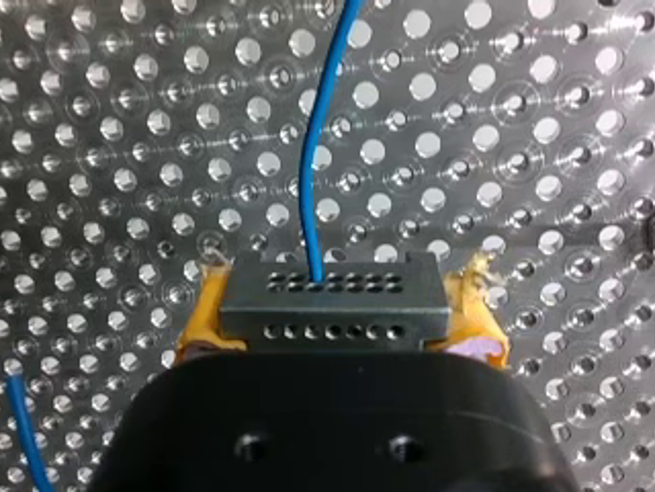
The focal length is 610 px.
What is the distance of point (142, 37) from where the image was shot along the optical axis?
228 mm

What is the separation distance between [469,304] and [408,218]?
11.2 cm

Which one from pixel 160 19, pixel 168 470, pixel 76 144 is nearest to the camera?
pixel 168 470

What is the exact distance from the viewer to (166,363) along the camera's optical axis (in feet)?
0.894

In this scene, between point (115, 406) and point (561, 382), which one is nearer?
point (561, 382)

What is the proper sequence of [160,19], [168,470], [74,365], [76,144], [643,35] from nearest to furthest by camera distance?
[168,470], [643,35], [160,19], [76,144], [74,365]

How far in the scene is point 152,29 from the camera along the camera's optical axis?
22.7 cm

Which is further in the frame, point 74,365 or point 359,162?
point 74,365

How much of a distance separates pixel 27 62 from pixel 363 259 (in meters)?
0.151

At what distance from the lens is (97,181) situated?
0.821ft

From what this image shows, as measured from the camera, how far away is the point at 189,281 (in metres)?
0.257

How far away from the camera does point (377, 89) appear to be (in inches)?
8.57

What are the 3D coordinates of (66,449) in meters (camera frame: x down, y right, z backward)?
(0.099, -0.127, -0.299)

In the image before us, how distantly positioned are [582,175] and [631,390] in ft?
0.287

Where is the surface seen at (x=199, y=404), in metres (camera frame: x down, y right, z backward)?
(0.019, -0.016, -0.075)

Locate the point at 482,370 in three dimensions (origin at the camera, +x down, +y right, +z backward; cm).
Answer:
(1.6, 2.0, -8.0)

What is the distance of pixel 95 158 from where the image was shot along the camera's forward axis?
249 millimetres

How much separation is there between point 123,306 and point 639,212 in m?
0.208

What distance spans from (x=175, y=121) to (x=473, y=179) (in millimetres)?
115

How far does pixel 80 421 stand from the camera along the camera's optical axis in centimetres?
29.2

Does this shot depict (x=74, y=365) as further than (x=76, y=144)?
Yes

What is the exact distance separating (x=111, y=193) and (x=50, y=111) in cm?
3.9

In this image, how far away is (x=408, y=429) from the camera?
0.230 ft
